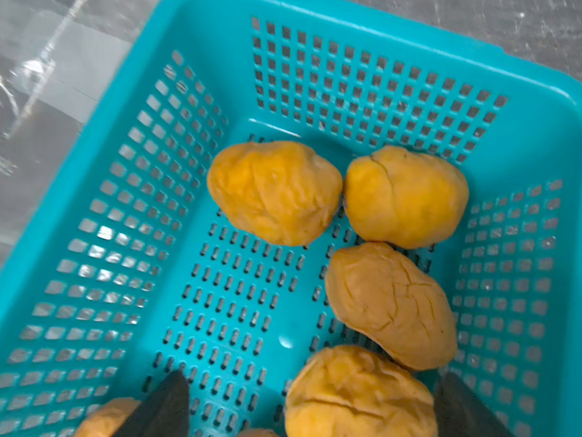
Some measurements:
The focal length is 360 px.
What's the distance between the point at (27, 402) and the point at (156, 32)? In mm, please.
About 197 millimetres.

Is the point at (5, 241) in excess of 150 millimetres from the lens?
Yes.

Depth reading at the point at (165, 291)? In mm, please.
About 268 millimetres.

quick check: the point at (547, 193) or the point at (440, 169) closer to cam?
The point at (547, 193).

